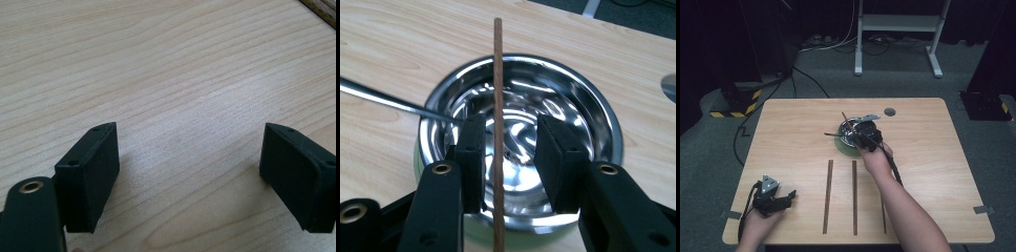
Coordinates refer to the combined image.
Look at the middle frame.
- the steel bowl at column 591, row 112 distance to camera: 17.7 cm.
- distance between the metal spoon at column 369, row 94 and the steel bowl at column 591, row 112: 15.4 cm.
- viewer distance to the metal spoon at column 369, row 94: 13.3 cm.
- straight-line distance the point at column 620, row 10 to the point at column 632, row 107: 150.8 cm.
- distance from camera to the point at column 341, row 54: 24.6 cm.
- viewer distance to the point at column 632, row 107: 23.9 cm.
- camera proximity the point at column 420, row 99 vs the point at column 620, row 10: The point at column 420, row 99.
